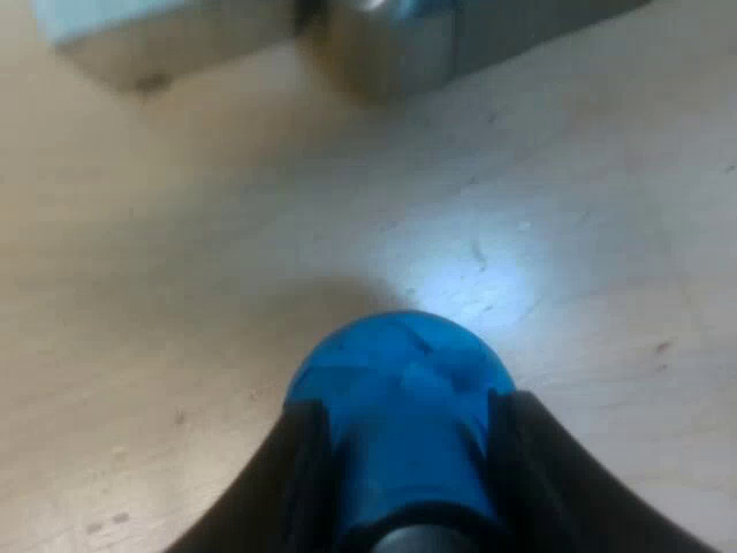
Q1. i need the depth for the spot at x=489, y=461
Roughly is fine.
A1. Roughly 0.10 meters.

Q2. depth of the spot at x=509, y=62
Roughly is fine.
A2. Roughly 0.19 meters.

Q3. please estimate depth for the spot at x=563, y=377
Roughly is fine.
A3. Roughly 0.20 meters.

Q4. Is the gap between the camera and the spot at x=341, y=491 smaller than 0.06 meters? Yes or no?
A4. No.

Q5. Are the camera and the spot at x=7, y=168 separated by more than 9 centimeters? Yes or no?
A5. Yes.

